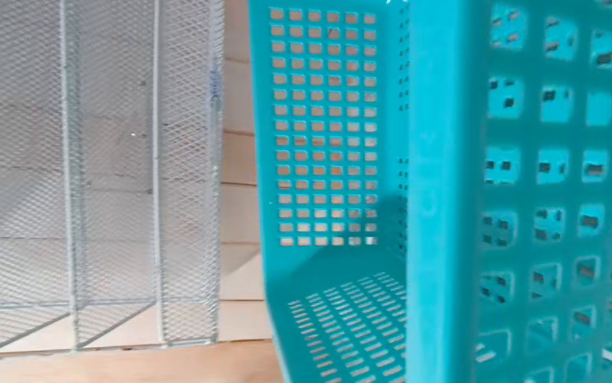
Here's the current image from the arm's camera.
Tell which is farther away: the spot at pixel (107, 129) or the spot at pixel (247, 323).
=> spot at pixel (247, 323)
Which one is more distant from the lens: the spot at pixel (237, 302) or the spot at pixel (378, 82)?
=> spot at pixel (237, 302)
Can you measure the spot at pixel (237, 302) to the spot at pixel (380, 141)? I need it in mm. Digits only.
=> 358
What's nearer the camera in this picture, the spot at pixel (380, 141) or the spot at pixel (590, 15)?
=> spot at pixel (590, 15)
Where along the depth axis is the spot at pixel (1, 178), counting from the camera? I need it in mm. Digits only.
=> 526
